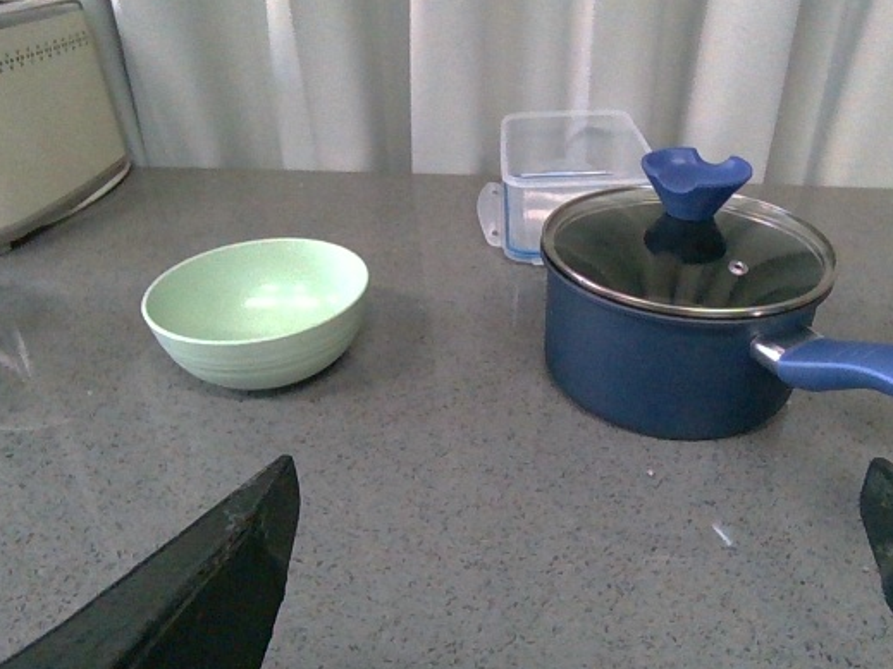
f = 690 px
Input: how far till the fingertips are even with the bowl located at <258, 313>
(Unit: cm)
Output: 34.6cm
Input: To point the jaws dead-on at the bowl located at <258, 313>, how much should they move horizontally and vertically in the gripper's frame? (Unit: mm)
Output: 188mm left and 168mm down
